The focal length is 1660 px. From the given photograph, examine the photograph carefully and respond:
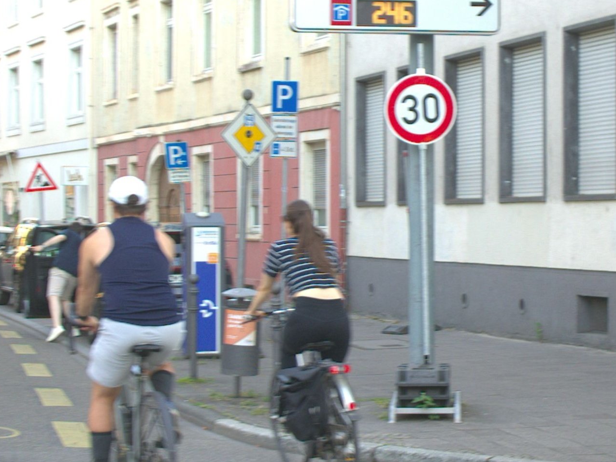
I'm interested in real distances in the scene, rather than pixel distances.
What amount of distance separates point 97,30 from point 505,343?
27010mm

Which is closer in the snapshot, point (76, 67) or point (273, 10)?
point (273, 10)

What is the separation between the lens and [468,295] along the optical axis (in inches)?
902

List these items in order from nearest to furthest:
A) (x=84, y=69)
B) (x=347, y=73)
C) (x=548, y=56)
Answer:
(x=548, y=56) → (x=347, y=73) → (x=84, y=69)

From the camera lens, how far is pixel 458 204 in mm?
23272

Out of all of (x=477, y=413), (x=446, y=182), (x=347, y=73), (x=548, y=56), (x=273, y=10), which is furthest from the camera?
(x=273, y=10)

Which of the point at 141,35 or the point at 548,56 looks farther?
the point at 141,35

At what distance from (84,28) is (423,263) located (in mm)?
23762

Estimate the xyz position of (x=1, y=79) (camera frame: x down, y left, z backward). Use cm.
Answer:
(-503, 1024, -5531)

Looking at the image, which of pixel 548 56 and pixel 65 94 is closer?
pixel 548 56

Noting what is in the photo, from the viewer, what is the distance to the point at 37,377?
679 inches

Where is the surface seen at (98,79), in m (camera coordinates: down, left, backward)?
(-4.20, 5.83, -46.03)

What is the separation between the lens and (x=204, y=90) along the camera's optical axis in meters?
35.6

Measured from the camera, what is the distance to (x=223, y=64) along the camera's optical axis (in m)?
35.0

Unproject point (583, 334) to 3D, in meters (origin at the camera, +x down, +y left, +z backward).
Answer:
(1.22, -3.27, -19.66)

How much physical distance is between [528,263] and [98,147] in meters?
25.7

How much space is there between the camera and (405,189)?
992 inches

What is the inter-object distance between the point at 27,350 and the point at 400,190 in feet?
24.3

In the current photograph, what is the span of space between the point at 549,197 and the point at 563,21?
7.04ft

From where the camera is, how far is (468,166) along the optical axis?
23.1 meters

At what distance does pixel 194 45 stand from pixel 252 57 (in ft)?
13.5

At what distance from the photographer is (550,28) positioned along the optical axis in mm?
20485

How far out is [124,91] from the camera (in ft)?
141
